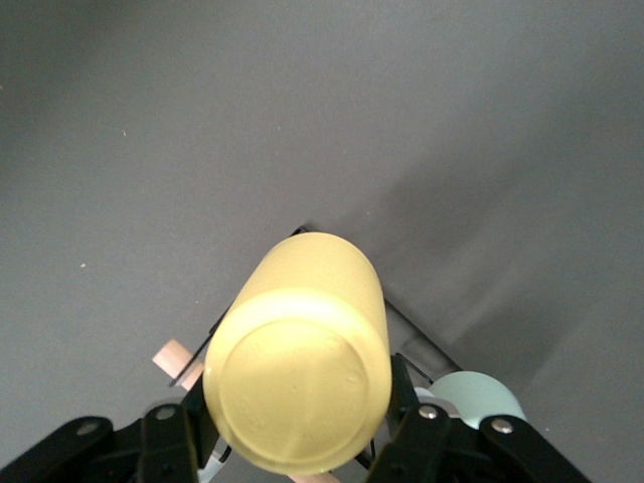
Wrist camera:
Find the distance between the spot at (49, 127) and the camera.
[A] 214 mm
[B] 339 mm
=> [B]
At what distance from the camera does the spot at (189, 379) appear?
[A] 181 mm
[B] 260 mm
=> [A]
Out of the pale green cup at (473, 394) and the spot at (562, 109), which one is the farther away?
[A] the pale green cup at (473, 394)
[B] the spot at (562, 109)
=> [B]
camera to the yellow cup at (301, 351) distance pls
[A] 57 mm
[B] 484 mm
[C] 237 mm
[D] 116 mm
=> [D]
